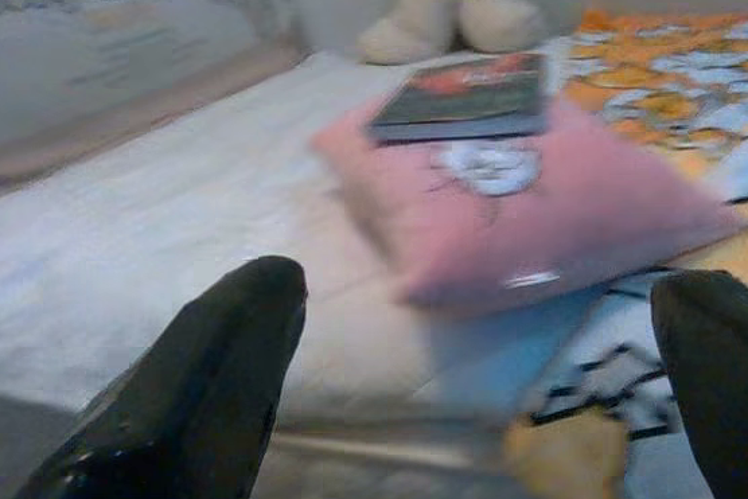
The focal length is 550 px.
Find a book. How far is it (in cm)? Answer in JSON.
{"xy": [479, 98], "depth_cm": 46.7}
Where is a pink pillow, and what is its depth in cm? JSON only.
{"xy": [509, 222], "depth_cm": 36.2}
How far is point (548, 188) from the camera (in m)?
0.377
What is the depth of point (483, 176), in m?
0.385
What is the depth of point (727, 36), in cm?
114.9
